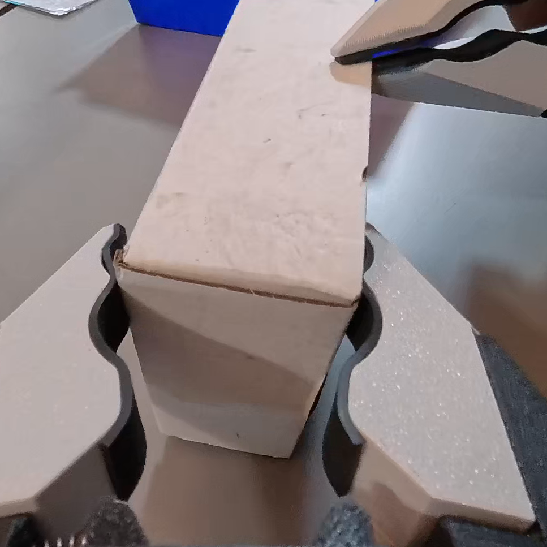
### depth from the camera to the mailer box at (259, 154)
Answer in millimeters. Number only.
115

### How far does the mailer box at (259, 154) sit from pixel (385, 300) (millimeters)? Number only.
47

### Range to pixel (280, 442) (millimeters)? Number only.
160

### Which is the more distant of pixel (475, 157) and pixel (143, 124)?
pixel (143, 124)

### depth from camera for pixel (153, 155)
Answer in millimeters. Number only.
308

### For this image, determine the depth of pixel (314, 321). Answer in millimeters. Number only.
100

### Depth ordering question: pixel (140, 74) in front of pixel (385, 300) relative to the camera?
no

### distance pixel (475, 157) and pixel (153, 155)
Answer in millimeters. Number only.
205

